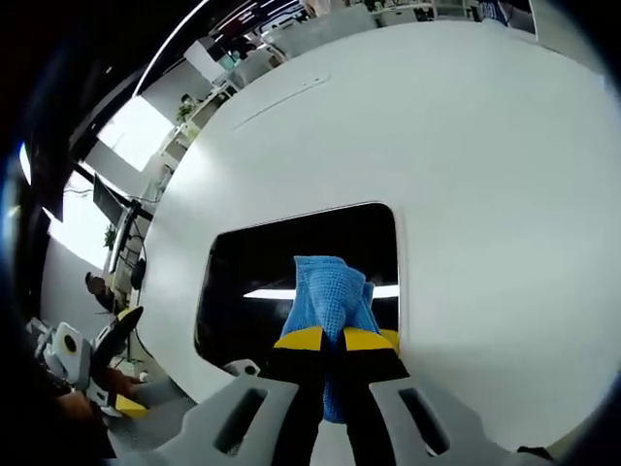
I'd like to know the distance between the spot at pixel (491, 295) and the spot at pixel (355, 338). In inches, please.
3.6 inches or so.
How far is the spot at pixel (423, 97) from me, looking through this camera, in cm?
Close to 18.9 centimetres.
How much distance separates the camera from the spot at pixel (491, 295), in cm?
9.1 centimetres.
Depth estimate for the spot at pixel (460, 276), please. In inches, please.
I'd say 4.2 inches.
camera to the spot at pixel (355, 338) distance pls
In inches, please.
It's 3.4 inches away.
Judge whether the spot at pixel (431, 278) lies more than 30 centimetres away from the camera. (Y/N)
N
